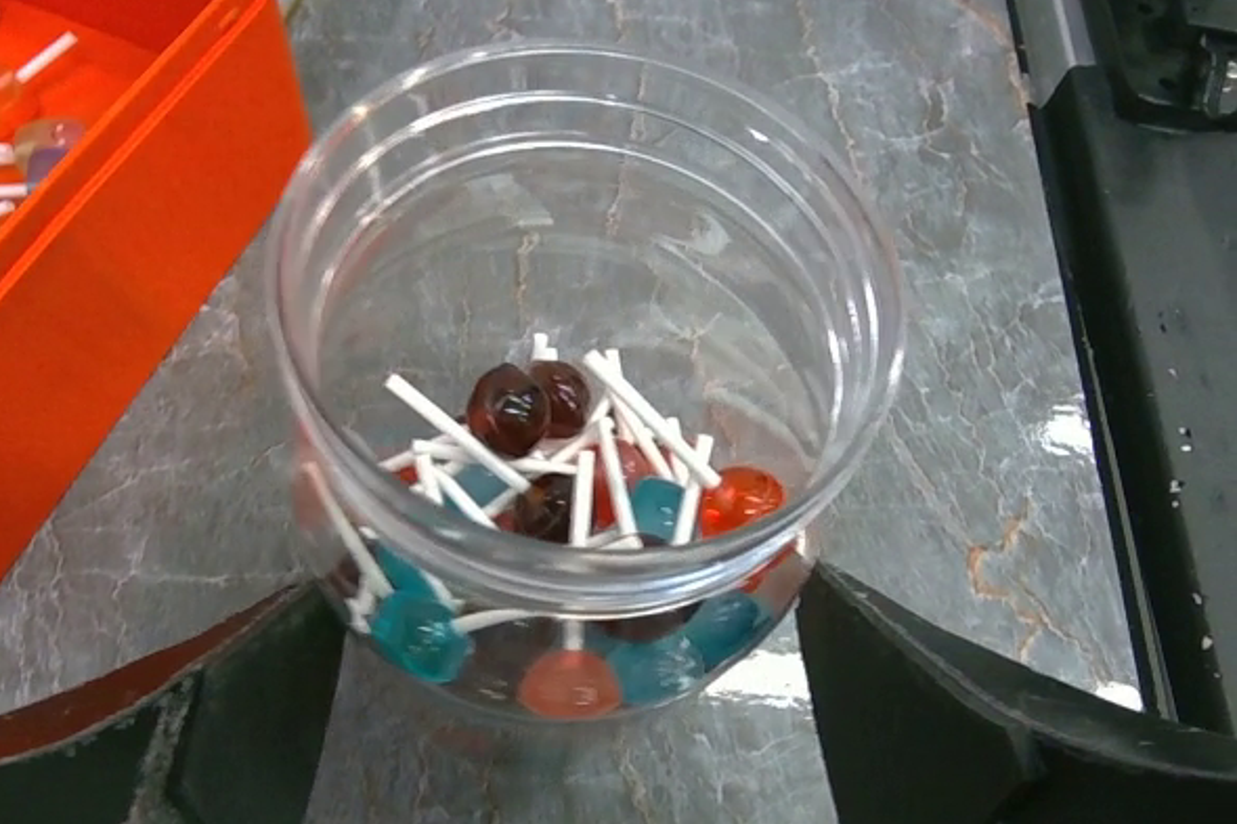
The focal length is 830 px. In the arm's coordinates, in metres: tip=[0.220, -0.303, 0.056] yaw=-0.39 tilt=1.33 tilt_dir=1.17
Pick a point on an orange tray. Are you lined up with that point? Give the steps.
Orange tray: pixel (19, 365)
Spot straight below the gripper: (571, 585)
Error right in the picture ≈ -0.113 m
Error up in the picture ≈ 0.046 m
Picture right, in the arm's axes = (cos(yaw), sin(yaw)) = (cos(-0.39), sin(-0.39)) = (0.925, -0.380)
Picture up, in the arm's axes = (-sin(yaw), cos(yaw)) = (0.380, 0.925)
Move = error right × picture right + error up × picture up = -0.113 × (0.925, -0.380) + 0.046 × (0.380, 0.925) = (-0.087, 0.085) m
Target = tip + move = (0.220, -0.303) + (-0.087, 0.085) = (0.133, -0.218) m
Length of the move = √((-0.087)² + 0.085²) = 0.122 m
Lined up (within 0.02 m)? 0.122 ≥ 0.02, so no
